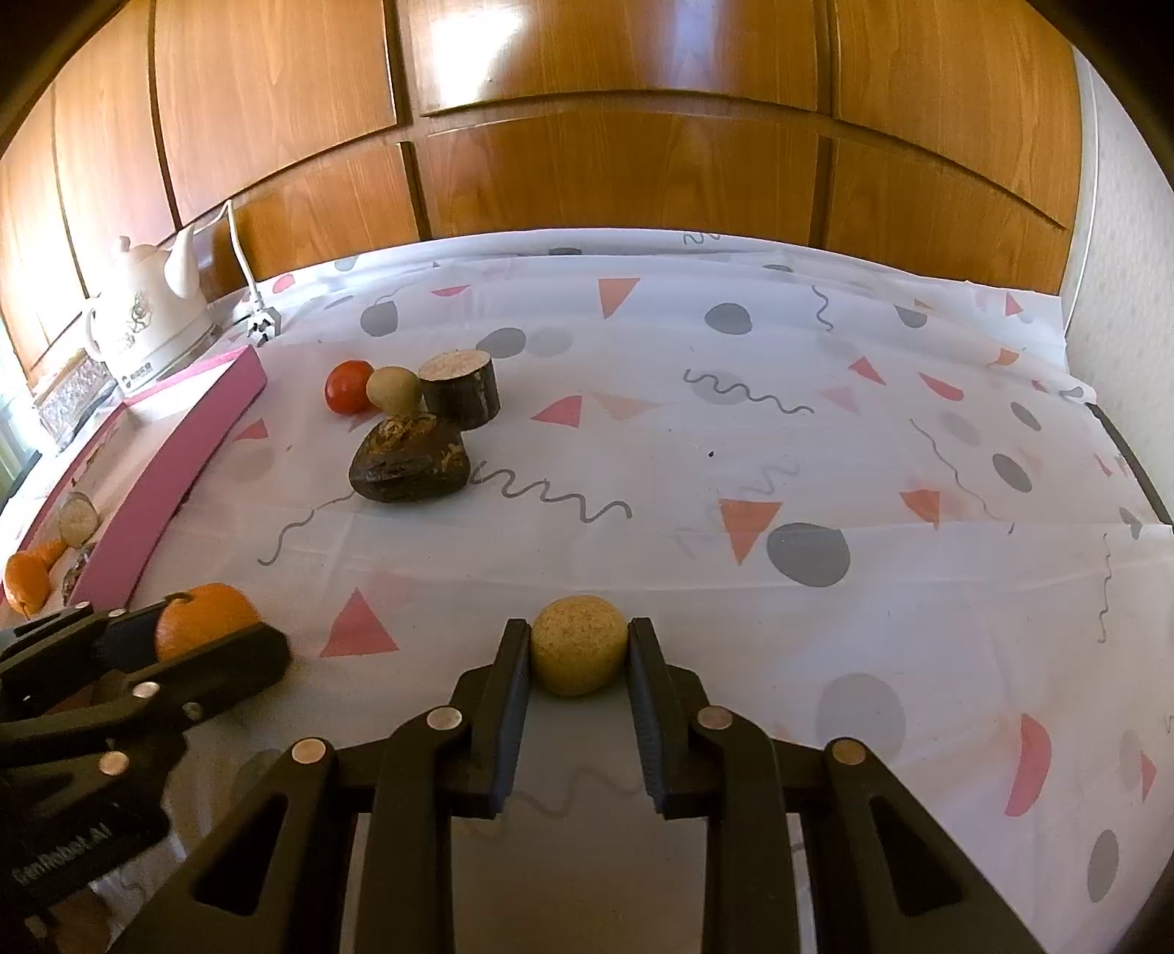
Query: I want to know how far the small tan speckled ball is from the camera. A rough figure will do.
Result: 0.10 m
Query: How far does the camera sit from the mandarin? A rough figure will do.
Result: 0.09 m
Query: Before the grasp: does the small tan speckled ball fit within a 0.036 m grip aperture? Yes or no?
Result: yes
